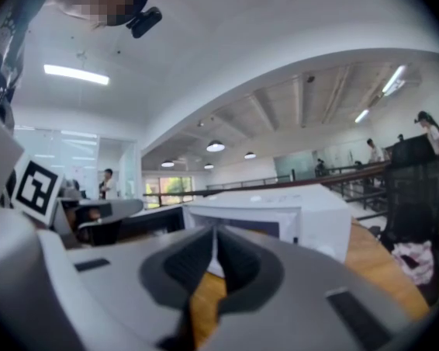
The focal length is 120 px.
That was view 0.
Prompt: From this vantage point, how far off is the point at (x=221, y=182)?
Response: 600 cm

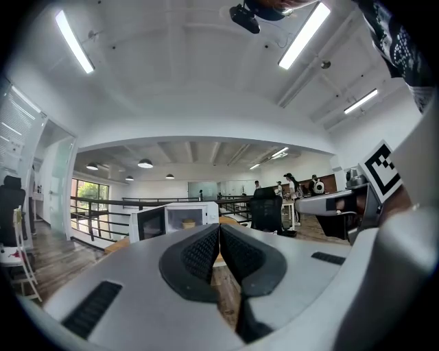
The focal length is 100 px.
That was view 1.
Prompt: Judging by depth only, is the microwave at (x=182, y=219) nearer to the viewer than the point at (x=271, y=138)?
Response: Yes

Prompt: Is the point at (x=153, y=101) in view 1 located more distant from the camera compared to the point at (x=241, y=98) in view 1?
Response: No

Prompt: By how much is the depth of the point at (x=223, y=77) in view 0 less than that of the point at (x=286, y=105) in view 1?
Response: 109 cm

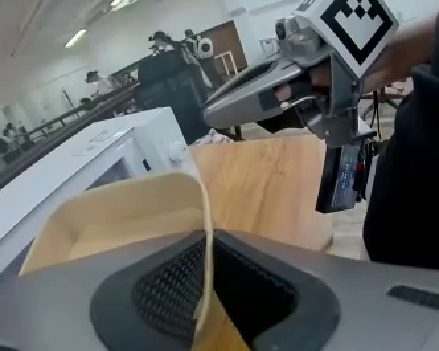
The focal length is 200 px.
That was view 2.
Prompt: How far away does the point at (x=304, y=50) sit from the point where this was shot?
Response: 14 cm

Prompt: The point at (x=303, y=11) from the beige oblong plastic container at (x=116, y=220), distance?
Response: 24 cm

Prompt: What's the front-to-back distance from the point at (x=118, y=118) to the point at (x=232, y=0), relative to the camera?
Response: 297 cm

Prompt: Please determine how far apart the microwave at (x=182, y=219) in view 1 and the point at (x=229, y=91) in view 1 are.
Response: 287 cm

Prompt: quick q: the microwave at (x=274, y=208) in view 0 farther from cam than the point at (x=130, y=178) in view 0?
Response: No

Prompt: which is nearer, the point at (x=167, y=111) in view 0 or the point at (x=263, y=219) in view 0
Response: The point at (x=263, y=219) in view 0

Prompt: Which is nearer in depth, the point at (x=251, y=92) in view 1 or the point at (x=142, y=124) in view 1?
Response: The point at (x=142, y=124) in view 1

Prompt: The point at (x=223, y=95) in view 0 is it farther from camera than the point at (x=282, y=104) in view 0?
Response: No

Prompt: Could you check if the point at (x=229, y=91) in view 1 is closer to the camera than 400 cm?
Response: Yes

